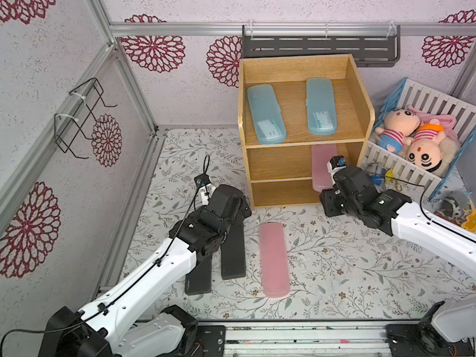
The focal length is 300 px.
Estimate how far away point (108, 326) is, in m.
0.413
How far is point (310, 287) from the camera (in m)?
0.844
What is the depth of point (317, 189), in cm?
83.8
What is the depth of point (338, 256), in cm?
89.8
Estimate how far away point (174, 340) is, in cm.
61.9
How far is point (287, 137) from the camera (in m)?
0.766
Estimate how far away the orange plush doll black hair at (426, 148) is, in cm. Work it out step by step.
Physical size ≈ 14.4 cm
Opposite edges: (410, 163), (443, 133)
Size in the image = √((443 - 410)² + (163 - 133)²) = 45 px
Distance from the camera = focal length · physical size / size in the image = 300 · 14.4 / 45 = 96.0 cm
